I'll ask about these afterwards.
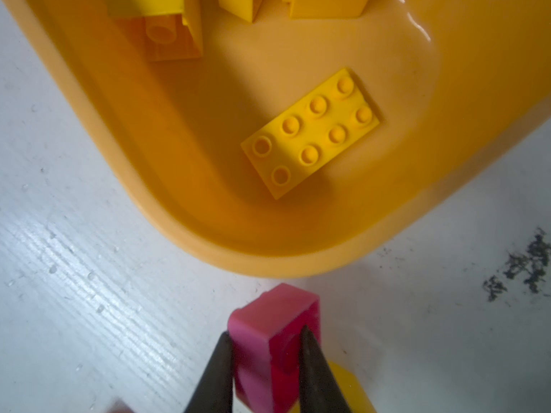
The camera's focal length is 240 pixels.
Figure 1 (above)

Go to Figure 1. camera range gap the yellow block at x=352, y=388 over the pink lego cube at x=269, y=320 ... 35 millimetres.
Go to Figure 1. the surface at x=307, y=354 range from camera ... 79 millimetres.
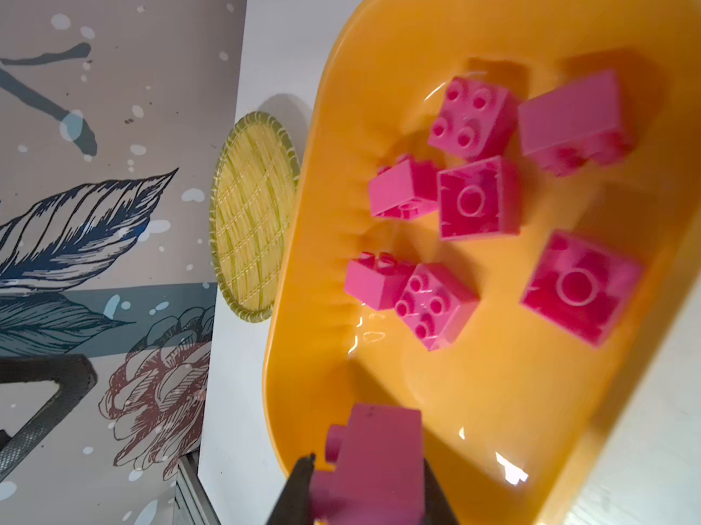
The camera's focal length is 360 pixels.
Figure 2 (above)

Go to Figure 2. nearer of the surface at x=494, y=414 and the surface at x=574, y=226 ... The surface at x=574, y=226.
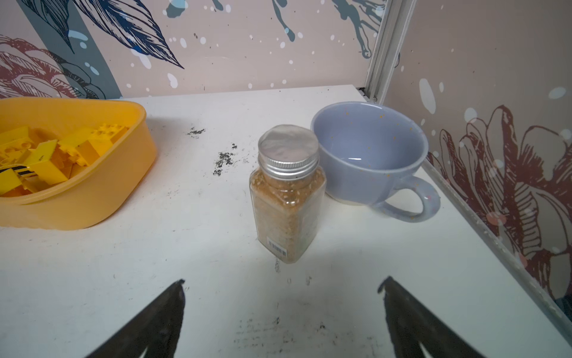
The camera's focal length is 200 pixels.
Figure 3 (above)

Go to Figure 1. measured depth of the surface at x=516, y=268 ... 140 millimetres.
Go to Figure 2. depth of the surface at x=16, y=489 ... 447 millimetres.
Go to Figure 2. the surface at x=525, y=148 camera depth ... 136 millimetres.
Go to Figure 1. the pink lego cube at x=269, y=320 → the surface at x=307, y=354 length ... 15 millimetres.
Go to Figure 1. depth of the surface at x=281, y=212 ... 125 millimetres.
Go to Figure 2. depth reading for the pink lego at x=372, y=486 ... 74 millimetres.
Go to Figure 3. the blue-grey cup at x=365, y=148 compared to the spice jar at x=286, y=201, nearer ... The spice jar.
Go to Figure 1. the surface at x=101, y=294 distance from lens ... 125 millimetres.
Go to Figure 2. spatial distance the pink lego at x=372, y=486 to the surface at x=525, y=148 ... 121 millimetres.
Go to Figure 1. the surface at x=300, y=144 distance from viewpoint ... 121 millimetres.
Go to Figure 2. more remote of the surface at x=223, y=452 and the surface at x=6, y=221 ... The surface at x=223, y=452.
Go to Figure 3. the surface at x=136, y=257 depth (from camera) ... 198 millimetres.
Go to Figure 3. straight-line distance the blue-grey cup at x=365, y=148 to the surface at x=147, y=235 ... 277 millimetres.
